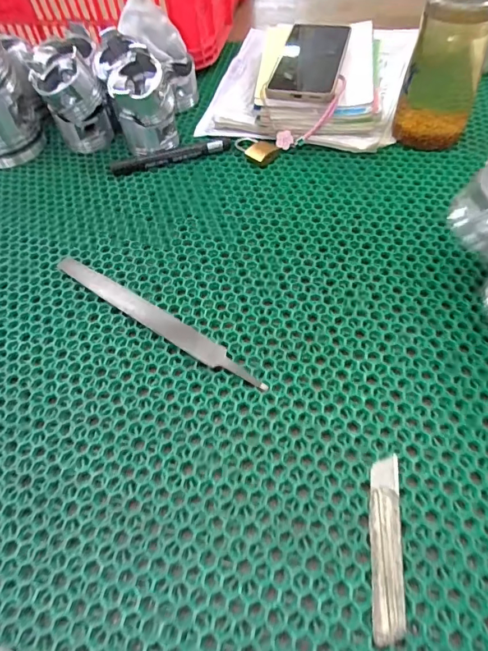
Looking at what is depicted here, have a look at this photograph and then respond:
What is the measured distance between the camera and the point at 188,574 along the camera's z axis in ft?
0.88

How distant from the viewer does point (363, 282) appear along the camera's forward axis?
15.34 inches

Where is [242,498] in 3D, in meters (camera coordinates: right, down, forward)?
(-0.001, 0.116, 0.291)

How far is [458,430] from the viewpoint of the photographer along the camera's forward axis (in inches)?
12.07

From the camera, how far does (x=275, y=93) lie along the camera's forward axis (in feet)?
1.61

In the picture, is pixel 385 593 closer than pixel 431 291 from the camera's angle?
Yes

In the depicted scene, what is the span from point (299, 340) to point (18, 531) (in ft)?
0.80

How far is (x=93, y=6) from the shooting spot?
1.864 feet

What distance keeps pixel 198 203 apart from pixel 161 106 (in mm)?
124

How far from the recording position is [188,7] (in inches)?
21.66

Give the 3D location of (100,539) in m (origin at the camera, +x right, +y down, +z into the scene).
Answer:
(-0.094, 0.140, 0.282)

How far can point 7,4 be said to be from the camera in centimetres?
57.9

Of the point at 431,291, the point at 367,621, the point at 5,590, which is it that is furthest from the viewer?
the point at 431,291

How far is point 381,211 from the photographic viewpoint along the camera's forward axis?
0.44 m

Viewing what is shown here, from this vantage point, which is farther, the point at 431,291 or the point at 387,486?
the point at 431,291

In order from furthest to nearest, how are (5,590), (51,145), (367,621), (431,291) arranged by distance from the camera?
(51,145) → (431,291) → (5,590) → (367,621)

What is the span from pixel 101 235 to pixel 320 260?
0.23m

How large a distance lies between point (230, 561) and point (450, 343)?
0.23 meters

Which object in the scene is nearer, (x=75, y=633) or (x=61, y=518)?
(x=75, y=633)

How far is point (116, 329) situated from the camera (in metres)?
0.38

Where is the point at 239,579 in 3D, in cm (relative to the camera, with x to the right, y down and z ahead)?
(-0.3, 15.5, 26.3)

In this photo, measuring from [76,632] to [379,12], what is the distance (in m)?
0.88

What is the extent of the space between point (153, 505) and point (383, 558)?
150 mm
